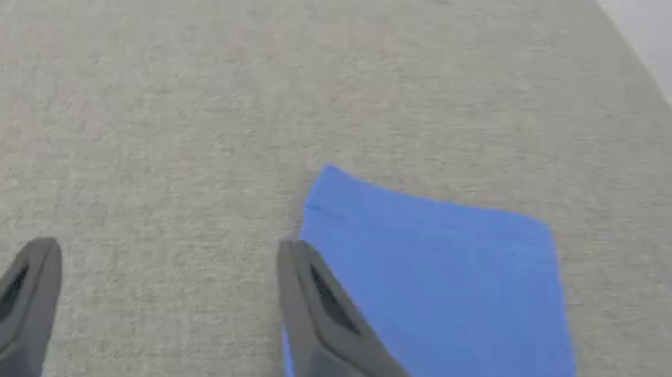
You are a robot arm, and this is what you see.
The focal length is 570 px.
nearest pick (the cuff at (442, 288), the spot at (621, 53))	the cuff at (442, 288)
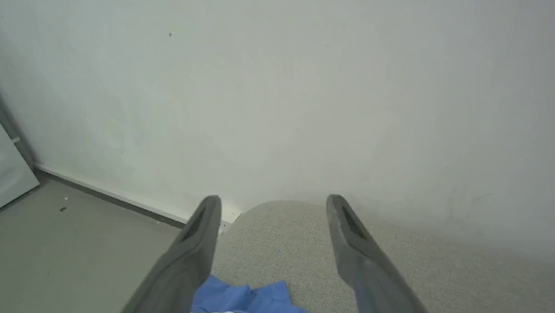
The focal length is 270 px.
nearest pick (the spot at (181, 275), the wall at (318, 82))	the spot at (181, 275)
